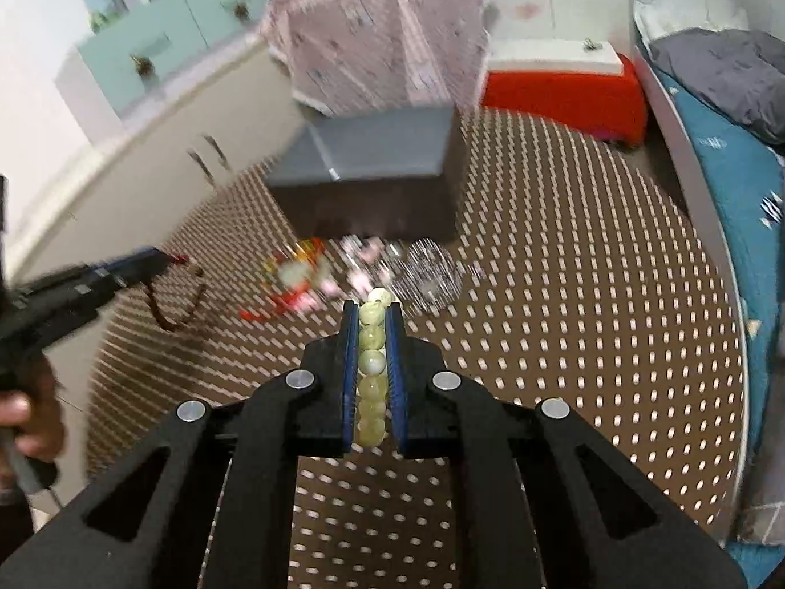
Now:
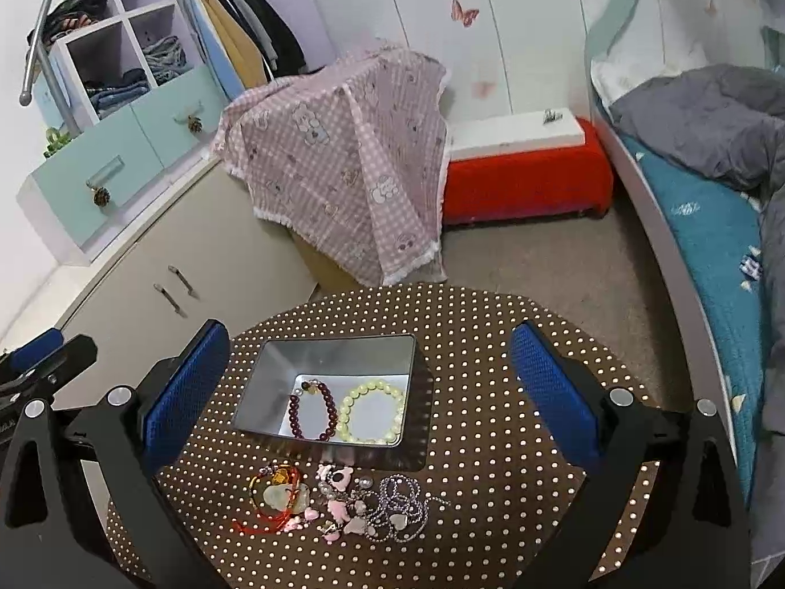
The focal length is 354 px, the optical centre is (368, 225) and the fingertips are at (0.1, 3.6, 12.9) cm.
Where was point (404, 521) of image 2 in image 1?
[434, 288]
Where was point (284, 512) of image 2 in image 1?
[298, 288]
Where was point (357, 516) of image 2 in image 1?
[381, 287]
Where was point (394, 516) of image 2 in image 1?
[423, 282]
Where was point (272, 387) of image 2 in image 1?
[310, 164]
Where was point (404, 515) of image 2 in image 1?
[433, 281]
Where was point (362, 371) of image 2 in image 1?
[400, 157]
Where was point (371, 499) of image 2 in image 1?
[399, 268]
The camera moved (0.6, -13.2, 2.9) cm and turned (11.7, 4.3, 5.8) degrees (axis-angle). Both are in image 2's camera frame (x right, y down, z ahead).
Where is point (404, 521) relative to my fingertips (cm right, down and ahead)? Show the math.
In image 1: (434, 288)
Lens distortion: too large to triangulate
Estimated depth ~ 18.7 cm
Right of the camera ~ 2.6 cm
Down from the camera ~ 21.3 cm
From the fingertips = (right, down, depth) - fingertips = (2.6, 21.3, 18.7) - (0.1, 3.6, 12.9) = (2.5, 17.7, 5.8) cm
Is that point where the fingertips would close? no
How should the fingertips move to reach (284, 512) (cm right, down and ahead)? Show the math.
In image 1: (298, 288)
Lens distortion: too large to triangulate
Estimated depth ~ 21.0 cm
Right of the camera ~ -6.8 cm
Down from the camera ~ 23.3 cm
From the fingertips = (right, down, depth) - fingertips = (-6.8, 23.3, 21.0) - (0.1, 3.6, 12.9) = (-6.9, 19.7, 8.1) cm
Is that point where the fingertips would close? no
